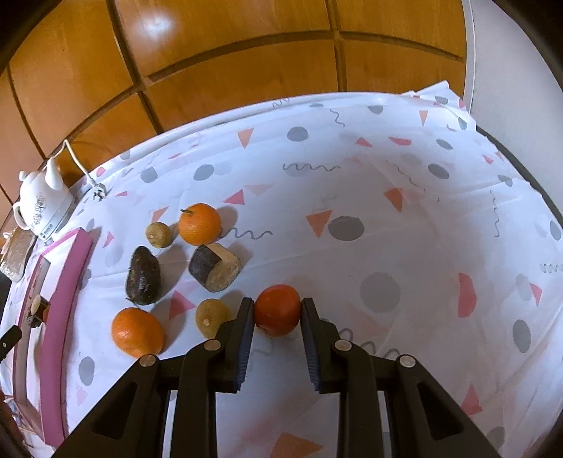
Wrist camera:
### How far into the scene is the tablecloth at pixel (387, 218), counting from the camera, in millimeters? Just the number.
175

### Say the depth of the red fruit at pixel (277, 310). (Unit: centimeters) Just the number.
11.3

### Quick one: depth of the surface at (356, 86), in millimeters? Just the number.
336

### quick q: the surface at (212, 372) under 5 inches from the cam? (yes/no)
yes

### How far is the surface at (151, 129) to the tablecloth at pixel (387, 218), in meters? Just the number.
0.466

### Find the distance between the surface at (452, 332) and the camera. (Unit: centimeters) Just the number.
10.3

